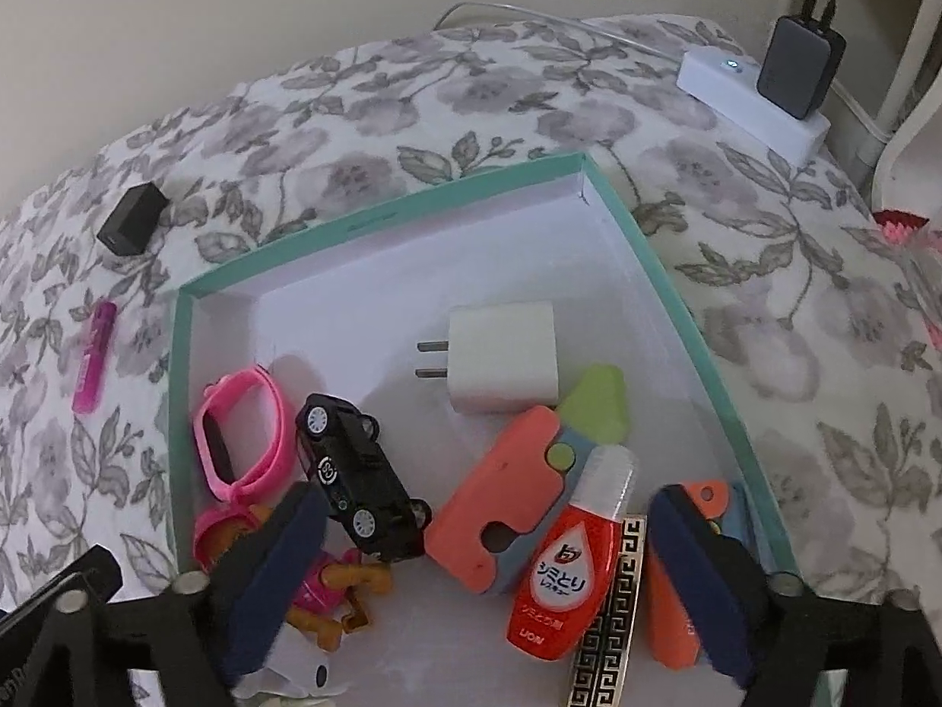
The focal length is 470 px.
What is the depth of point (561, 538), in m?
0.15
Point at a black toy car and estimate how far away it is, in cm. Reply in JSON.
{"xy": [358, 480], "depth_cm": 16.5}
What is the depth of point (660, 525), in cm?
9.6
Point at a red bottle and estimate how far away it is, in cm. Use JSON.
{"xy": [571, 571], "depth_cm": 13.9}
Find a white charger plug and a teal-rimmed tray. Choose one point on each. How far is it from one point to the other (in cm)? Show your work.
White charger plug: pixel (502, 358), depth ≈ 18.3 cm
Teal-rimmed tray: pixel (658, 271), depth ≈ 19.5 cm
Offset across the image ≈ 8.0 cm
Depth offset = 19.5 − 18.3 = 1.2 cm
Total distance = √(offset across the image² + depth offset²) = √(8.0² + 1.2²) = 8.1 cm
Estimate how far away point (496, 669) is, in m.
0.15
